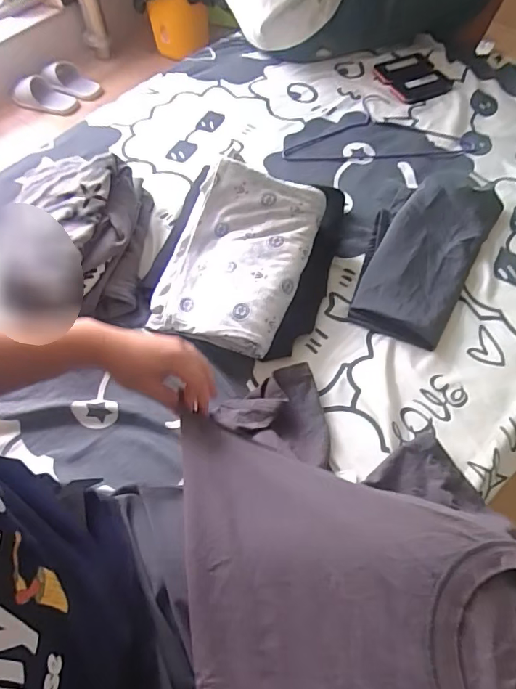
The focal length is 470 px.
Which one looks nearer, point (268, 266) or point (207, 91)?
point (268, 266)

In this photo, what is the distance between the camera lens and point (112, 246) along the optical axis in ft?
2.472

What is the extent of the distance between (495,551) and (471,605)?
0.054 m

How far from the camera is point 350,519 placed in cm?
42.1

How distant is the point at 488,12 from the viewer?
110.6 cm

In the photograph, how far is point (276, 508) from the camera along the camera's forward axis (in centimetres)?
42.6

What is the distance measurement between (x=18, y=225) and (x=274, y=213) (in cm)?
37.4

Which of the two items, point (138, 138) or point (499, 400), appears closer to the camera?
point (499, 400)

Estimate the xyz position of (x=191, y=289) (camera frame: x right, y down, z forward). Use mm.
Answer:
(-101, -82, 714)

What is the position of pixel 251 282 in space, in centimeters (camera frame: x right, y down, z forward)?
(-1.0, -9.0, 69.3)

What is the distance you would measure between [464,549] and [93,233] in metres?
0.652

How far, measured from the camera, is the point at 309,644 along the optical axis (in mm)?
362

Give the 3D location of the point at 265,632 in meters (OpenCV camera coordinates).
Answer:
(0.006, 0.227, 0.366)

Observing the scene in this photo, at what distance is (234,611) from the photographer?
373 millimetres

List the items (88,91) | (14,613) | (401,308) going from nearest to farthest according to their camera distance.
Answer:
(14,613)
(401,308)
(88,91)

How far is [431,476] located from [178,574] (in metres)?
0.346

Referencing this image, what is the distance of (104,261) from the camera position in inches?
29.41

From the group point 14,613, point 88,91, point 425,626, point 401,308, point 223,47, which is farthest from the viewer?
point 88,91

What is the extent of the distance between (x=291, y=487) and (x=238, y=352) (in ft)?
0.968

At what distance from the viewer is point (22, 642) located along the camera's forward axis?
0.837 ft

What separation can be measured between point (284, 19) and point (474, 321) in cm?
81.8

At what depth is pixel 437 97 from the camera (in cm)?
105.6

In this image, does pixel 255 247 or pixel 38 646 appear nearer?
pixel 38 646
